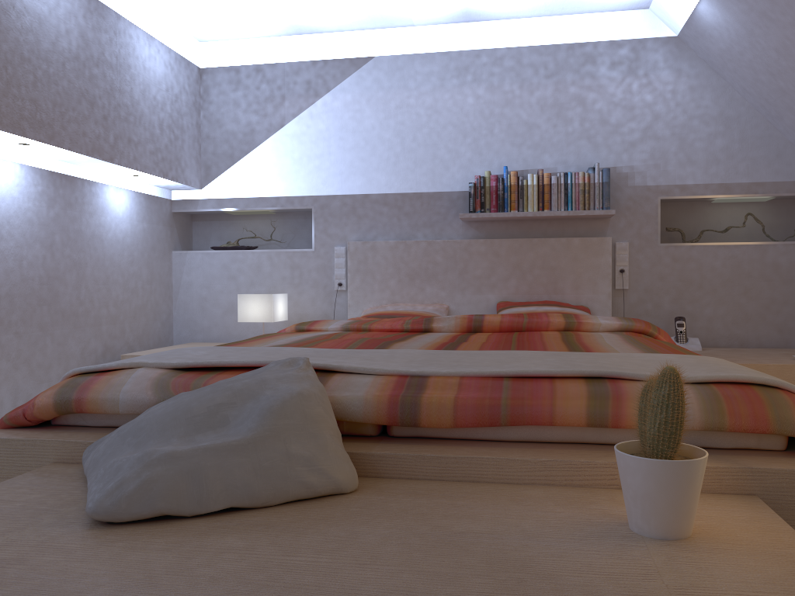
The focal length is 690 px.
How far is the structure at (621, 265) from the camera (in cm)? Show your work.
Edge pixels: (622, 242), (621, 289)
Physical size ≈ 28.9 cm
Size in pixels = √((622 - 621)² + (289 - 242)²) = 47 px
Distance = focal length · physical size / size in pixels = 690 · 28.9 / 47 = 424.3 cm
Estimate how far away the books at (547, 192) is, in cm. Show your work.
Edge pixels: (544, 169), (544, 210)
Physical size ≈ 24.8 cm
Size in pixels = 210 - 169 = 41 px
Distance = focal length · physical size / size in pixels = 690 · 24.8 / 41 = 417.4 cm
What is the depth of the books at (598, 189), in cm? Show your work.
Edge pixels: (598, 163), (599, 209)
Physical size ≈ 27.9 cm
Size in pixels = √((599 - 598)² + (209 - 163)²) = 46 px
Distance = focal length · physical size / size in pixels = 690 · 27.9 / 46 = 418.5 cm
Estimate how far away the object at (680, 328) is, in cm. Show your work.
Edge pixels: (681, 316), (681, 344)
Physical size ≈ 16.5 cm
Size in pixels = 344 - 316 = 28 px
Distance = focal length · physical size / size in pixels = 690 · 16.5 / 28 = 406.6 cm
